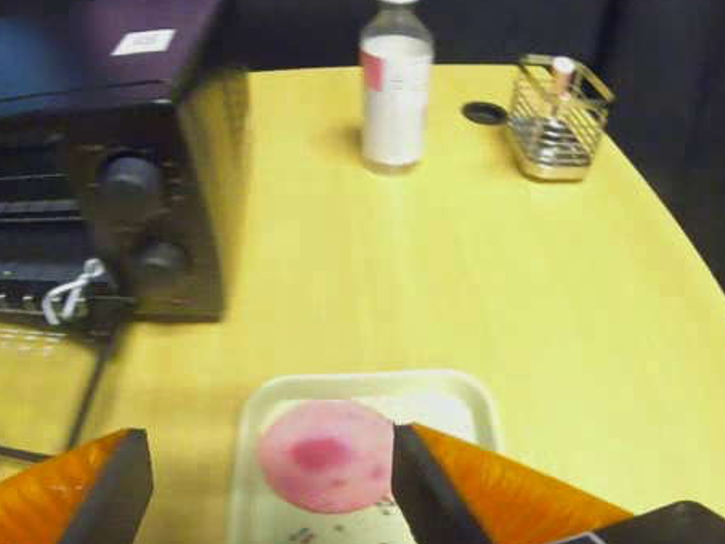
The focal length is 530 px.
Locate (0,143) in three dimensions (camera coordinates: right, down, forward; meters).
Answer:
(-0.189, -0.076, 0.222)

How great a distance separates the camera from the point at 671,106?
30.56 inches

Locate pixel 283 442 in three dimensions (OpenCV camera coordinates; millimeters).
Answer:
(-44, 118, 298)

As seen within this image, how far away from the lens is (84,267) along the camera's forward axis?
34.2 cm

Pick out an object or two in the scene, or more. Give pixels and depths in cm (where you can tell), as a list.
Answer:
- pale square tray [369,384]: 32.5 cm
- small wire basket [558,117]
- clear bottle [395,82]
- black toaster oven [56,161]

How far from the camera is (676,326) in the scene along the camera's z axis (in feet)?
1.171

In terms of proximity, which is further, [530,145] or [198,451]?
[530,145]

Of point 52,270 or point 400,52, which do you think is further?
point 400,52

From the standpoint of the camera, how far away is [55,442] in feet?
0.934

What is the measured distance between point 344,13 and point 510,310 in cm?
59.9

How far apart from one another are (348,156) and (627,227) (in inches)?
11.01

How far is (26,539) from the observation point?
7.6cm

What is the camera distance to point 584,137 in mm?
470

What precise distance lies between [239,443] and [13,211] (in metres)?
0.299

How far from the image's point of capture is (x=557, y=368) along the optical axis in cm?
33.7

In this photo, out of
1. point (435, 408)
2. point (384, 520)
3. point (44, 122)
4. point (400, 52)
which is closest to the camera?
point (44, 122)

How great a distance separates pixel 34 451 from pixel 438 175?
0.424m

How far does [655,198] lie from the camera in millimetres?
463
